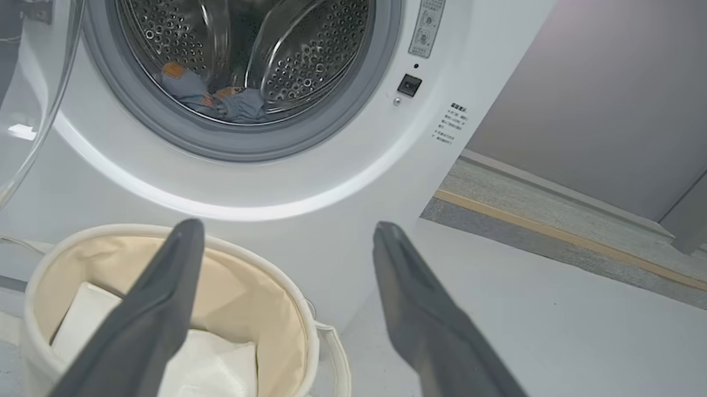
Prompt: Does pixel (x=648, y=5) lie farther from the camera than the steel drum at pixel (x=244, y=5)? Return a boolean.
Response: True

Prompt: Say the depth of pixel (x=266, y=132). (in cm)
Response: 54.1 cm.

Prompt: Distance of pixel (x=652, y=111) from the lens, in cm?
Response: 162.3 cm.

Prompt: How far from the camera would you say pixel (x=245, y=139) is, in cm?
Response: 53.4 cm.

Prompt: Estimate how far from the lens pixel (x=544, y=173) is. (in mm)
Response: 1724 mm.

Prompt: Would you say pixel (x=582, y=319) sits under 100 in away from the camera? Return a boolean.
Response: True

